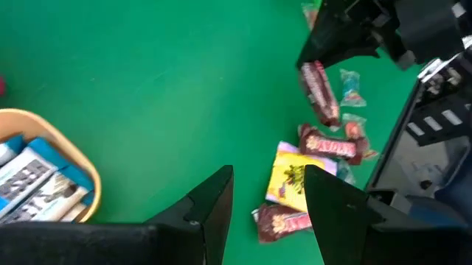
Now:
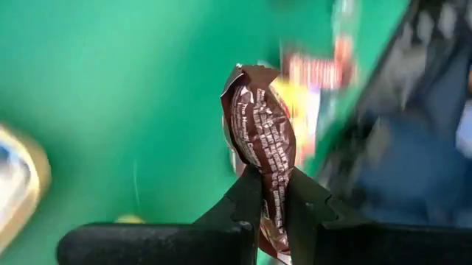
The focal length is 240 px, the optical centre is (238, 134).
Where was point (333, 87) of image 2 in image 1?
[348, 156]
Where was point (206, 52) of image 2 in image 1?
[237, 119]
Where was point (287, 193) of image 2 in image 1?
on the gripper
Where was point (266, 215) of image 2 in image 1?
moved
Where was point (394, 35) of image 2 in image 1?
[400, 118]
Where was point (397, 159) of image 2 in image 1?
hidden
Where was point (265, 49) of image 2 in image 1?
[286, 121]
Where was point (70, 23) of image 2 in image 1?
[140, 92]
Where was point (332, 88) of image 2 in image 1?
[347, 156]
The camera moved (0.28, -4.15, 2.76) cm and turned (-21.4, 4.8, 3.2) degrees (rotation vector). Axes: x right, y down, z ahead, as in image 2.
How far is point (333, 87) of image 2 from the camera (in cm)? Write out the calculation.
In image 1: (348, 156)
Lens distortion: small
With the camera's turn undone = (348, 156) rotated by (21.4, -4.8, -3.2) degrees = (327, 59)
Disparity in y = 59 - 87 = -28 px
Pixels from centre = 59 - 134 = -75 px
Depth = (focal length * move down - pixels from centre * move ahead) / disparity = (240 * (-4.15) - (-75) * 2.76) / (-28) = (-996 - (-207)) / (-28) = -789 / (-28) = 28.2 cm
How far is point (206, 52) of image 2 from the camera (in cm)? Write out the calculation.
In image 1: (237, 119)
Lens distortion: small
With the camera's turn undone = (237, 119) rotated by (21.4, -4.8, -3.2) degrees = (212, 23)
Disparity in y = 23 - 52 = -29 px
Pixels from centre = 23 - 134 = -111 px
Depth = (focal length * move down - pixels from centre * move ahead) / disparity = (240 * (-4.15) - (-111) * 2.76) / (-29) = (-996 - (-306.36)) / (-29) = -689.64 / (-29) = 23.8 cm
